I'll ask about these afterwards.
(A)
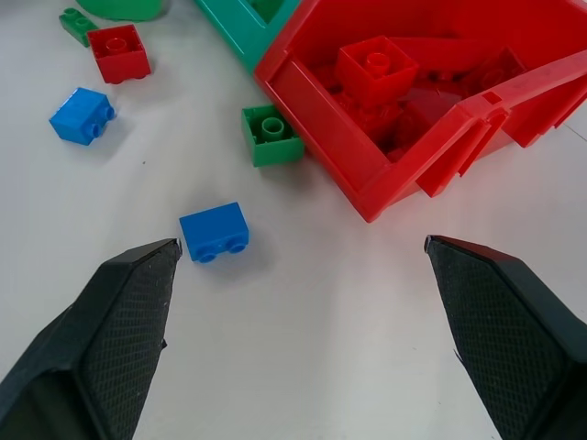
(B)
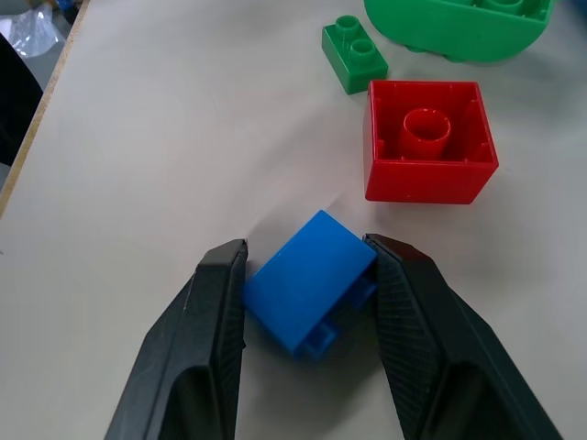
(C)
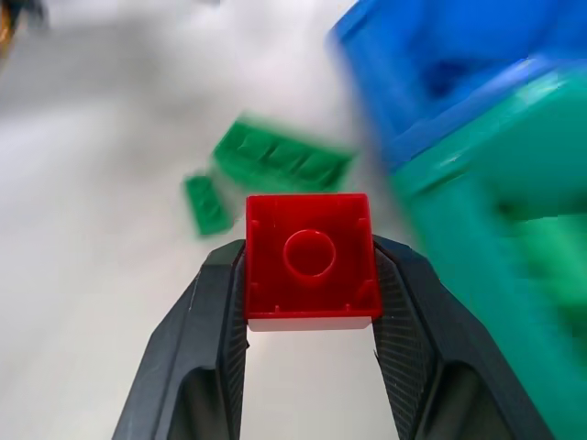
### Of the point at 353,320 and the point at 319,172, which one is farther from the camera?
point at 319,172

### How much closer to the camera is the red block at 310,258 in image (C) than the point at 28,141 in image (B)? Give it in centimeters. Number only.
5.1

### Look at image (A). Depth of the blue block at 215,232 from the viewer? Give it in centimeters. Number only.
17.6

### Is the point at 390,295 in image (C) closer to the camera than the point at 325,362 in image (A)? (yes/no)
yes

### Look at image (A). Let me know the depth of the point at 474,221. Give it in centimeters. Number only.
21.8

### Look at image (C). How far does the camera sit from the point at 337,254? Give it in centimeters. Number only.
8.9

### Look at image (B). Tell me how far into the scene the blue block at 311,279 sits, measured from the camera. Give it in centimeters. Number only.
8.5

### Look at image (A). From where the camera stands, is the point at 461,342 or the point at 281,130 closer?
point at 461,342

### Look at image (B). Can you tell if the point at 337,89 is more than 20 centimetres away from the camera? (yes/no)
no

